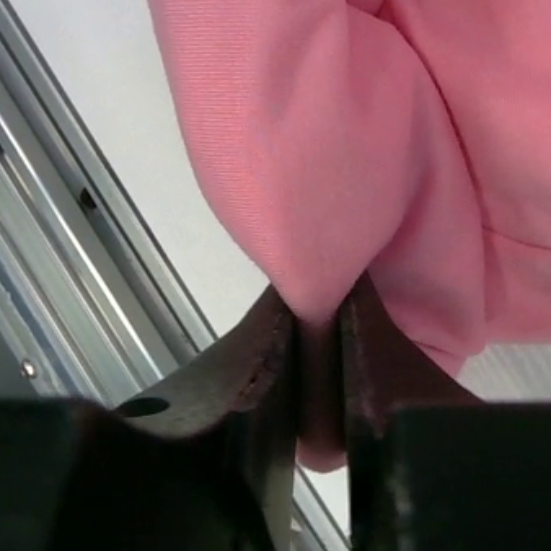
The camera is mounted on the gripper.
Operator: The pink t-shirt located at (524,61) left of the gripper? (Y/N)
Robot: N
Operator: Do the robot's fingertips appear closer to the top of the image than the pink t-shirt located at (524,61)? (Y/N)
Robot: N.
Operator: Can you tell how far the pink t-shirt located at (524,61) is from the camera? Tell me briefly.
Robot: Looks like 137 millimetres.
